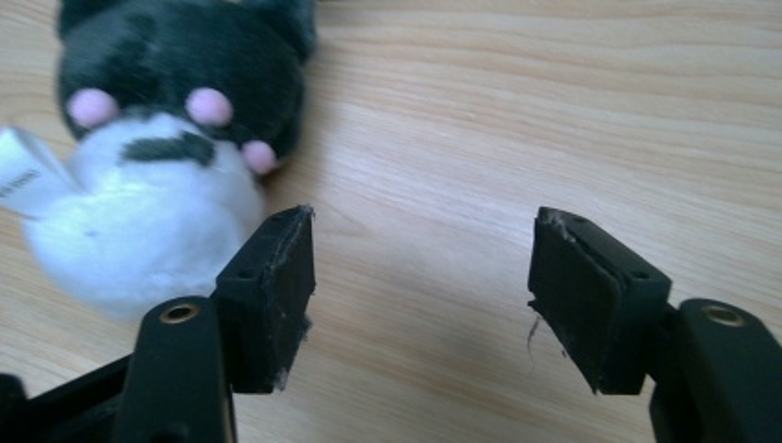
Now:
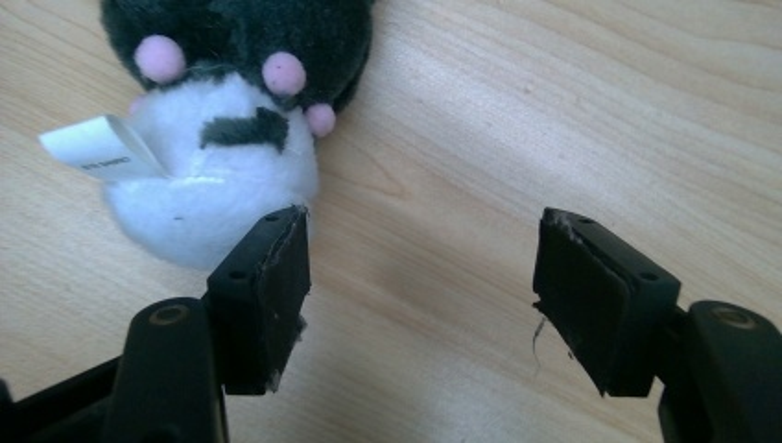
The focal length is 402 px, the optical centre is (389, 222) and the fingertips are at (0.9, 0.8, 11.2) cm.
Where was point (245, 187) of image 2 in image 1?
[162, 197]
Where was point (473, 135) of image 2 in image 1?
[425, 166]
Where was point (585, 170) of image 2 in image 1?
[551, 177]
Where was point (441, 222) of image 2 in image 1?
[409, 253]
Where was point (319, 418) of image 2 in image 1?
out of view
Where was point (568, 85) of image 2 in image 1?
[509, 108]
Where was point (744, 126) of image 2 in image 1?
[698, 109]
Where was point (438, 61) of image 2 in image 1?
[377, 111]
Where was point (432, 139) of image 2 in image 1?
[384, 176]
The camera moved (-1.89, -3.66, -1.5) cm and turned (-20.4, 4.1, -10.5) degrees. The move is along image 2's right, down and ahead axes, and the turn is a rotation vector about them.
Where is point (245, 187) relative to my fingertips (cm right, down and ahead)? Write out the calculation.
Same point in image 1: (162, 197)
Lens distortion: small
Without the rotation = (162, 197) rotated by (20.4, -4.1, 10.5) degrees = (117, -14)
Disparity in y = -14 - 187 = -201 px
Pixels from centre = -14 - 222 = -236 px
Depth = (focal length * move down - pixels from centre * move ahead) / disparity = (402 * (-3.66) - (-236) * (-1.5)) / (-201) = (-1471.32 - 354) / (-201) = -1825.32 / (-201) = 9.1 cm
Right of the camera = (x - centre x) * depth / focal length = (245 - 389) * 9.1 / 402 = -3.3 cm
Down from the camera = (y - centre y) * depth / focal length = (187 - 222) * 9.1 / 402 = -0.8 cm
Offset = (right, down, depth) - fingertips = (-3.3, -0.8, 9.1) - (0.9, 0.8, 11.2) = (-4.2, -1.6, -2.1) cm
Is that point where the fingertips would close? no
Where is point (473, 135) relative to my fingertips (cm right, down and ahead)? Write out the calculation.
Same point in image 1: (425, 166)
Lens distortion: small
Without the rotation = (425, 166) rotated by (20.4, -4.1, 10.5) degrees = (424, 13)
Disparity in y = 13 - 135 = -122 px
Pixels from centre = 13 - 222 = -209 px
Depth = (focal length * move down - pixels from centre * move ahead) / disparity = (402 * (-3.66) - (-209) * (-1.5)) / (-122) = (-1471.32 - 313.5) / (-122) = -1784.82 / (-122) = 14.6 cm
Right of the camera = (x - centre x) * depth / focal length = (473 - 389) * 14.6 / 402 = 3.1 cm
Down from the camera = (y - centre y) * depth / focal length = (135 - 222) * 14.6 / 402 = -3.2 cm
Offset = (right, down, depth) - fingertips = (3.1, -3.2, 14.6) - (0.9, 0.8, 11.2) = (2.2, -4.0, 3.4) cm
Is that point where the fingertips would close? no
